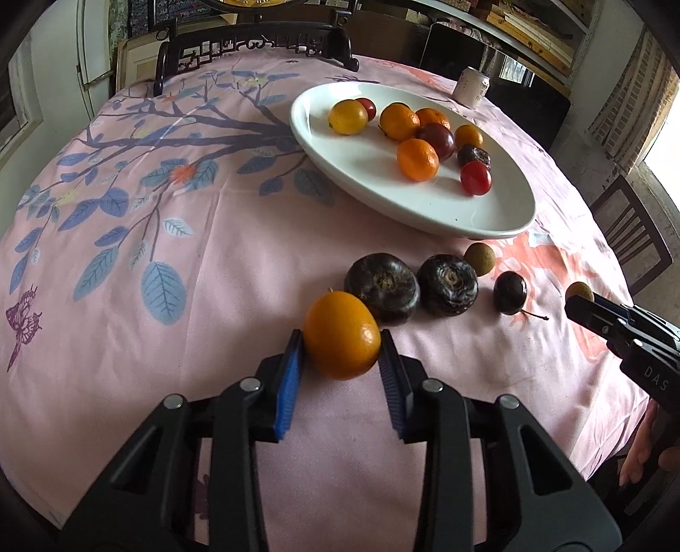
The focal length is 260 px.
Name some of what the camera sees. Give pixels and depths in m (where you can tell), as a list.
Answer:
- orange kumquat (341, 335): 0.102 m
- dark plum (510, 292): 0.150 m
- wooden chair (628, 237)
- white plate (488, 212): 0.212 m

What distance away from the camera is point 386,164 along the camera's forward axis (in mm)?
217

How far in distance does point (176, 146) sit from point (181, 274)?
0.15 m

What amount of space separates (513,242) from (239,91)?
38.5 centimetres

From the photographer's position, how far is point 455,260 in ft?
0.50

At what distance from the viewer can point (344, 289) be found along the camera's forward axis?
0.458 feet

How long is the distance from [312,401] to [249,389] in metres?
0.05

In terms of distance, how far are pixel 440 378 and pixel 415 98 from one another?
329mm

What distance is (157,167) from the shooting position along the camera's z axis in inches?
7.02

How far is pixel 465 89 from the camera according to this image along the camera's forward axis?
15.94 inches

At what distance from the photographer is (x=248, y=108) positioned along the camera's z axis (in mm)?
253

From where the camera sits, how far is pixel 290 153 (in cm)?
20.9

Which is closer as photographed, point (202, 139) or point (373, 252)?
point (373, 252)

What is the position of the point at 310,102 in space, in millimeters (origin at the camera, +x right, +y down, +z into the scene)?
(-30, -165, 219)

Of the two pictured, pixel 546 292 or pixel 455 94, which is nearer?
pixel 546 292

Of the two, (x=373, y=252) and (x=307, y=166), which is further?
(x=307, y=166)

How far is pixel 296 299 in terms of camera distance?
140 millimetres

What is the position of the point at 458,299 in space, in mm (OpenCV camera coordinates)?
(68, 17, 138)
